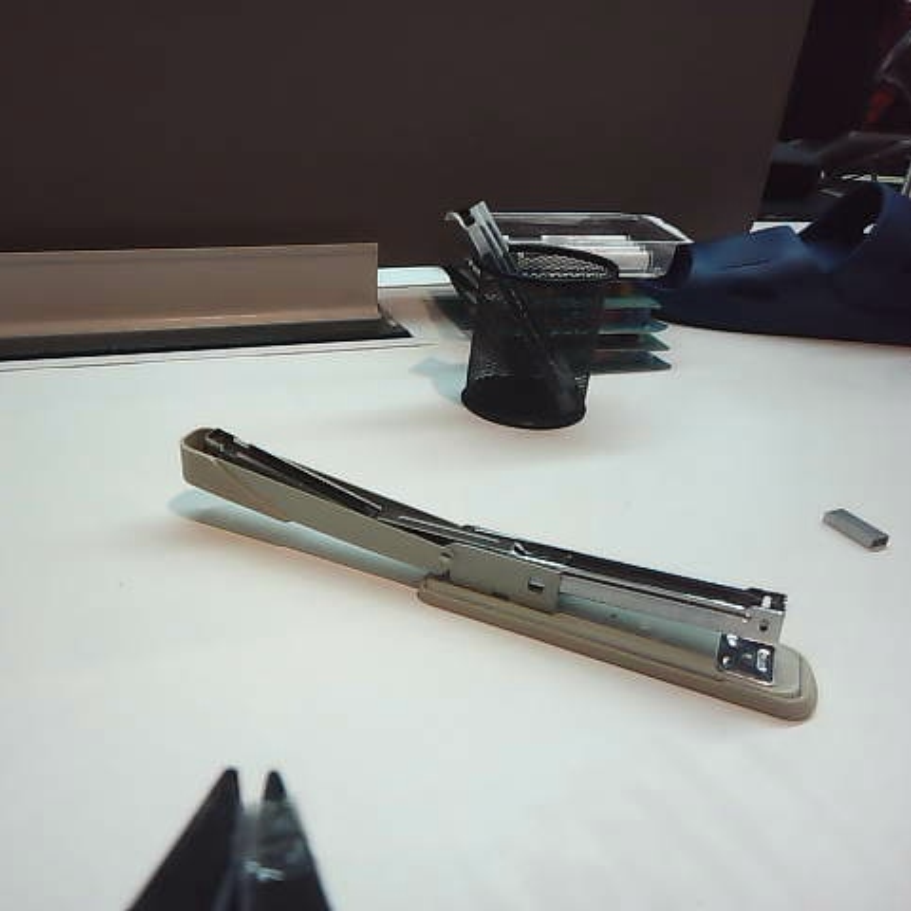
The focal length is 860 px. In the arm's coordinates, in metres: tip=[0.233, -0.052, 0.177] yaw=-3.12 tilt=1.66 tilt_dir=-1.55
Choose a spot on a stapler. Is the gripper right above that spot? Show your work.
Stapler: pixel (505, 570)
Spot straight below the gripper: below the image
Error right in the image ~ 0.081 m
Error up in the image ~ 0.250 m
Image right, in the arm's axes = (cos(yaw), sin(yaw)) = (cos(-3.12), sin(-3.12)) = (-1.000, -0.022)
Image up, in the arm's axes = (-sin(yaw), cos(yaw)) = (0.022, -1.000)
Move = error right * image right + error up * image up = 0.081 * (-1.000, -0.022) + 0.250 * (0.022, -1.000) = (-0.075, -0.252) m
New position = tip + move = (0.233, -0.052) + (-0.075, -0.252) = (0.158, -0.304) m
Length of the move = sqrt((-0.075)**2 + (-0.252)**2) = 0.263 m
Lined up (within 0.02 m)? 0.263 >= 0.02, so no
